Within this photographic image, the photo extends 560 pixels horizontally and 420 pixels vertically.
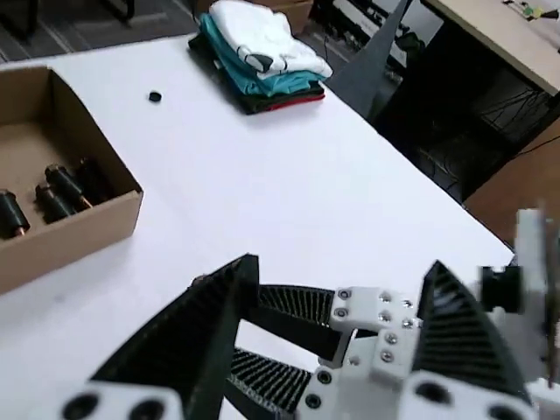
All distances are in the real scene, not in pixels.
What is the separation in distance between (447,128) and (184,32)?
150.1 centimetres

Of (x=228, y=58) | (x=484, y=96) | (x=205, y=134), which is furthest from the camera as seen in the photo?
(x=484, y=96)

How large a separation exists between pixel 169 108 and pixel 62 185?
199mm

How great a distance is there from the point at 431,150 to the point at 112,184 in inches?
83.62

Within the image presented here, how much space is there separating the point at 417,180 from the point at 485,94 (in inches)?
70.15

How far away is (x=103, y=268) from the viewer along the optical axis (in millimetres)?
369

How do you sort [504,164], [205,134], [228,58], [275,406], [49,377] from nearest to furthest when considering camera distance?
[275,406], [49,377], [205,134], [228,58], [504,164]

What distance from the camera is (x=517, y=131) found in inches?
92.85

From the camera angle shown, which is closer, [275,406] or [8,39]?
[275,406]

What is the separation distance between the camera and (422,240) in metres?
0.56

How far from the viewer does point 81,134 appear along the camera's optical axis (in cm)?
41.0

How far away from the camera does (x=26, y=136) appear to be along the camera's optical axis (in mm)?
419

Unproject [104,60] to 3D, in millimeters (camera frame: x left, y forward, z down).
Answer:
(240, 544, -203)

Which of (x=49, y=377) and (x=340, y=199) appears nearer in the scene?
(x=49, y=377)

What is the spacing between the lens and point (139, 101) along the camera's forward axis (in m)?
0.52

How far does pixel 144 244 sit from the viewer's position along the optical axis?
0.40 metres

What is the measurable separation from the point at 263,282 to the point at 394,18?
145.9 centimetres

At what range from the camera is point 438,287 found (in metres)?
0.11

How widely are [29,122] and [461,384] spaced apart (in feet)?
1.58

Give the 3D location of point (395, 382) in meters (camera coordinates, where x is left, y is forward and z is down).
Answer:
(-0.042, 0.145, 0.063)

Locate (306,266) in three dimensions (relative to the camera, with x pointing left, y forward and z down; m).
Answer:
(-0.031, 0.454, 0.066)

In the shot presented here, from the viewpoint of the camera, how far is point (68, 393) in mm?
73

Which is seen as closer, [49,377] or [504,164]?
[49,377]
